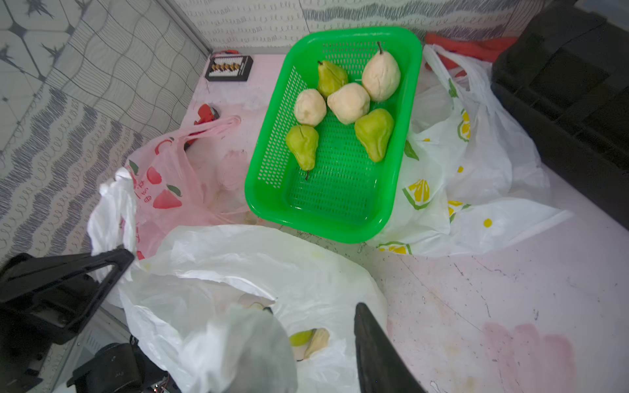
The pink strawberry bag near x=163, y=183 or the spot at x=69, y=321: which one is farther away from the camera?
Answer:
The farther one is the pink strawberry bag near x=163, y=183.
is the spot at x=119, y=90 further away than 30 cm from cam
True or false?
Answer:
True
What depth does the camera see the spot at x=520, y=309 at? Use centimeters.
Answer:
I'd say 32.2 cm.
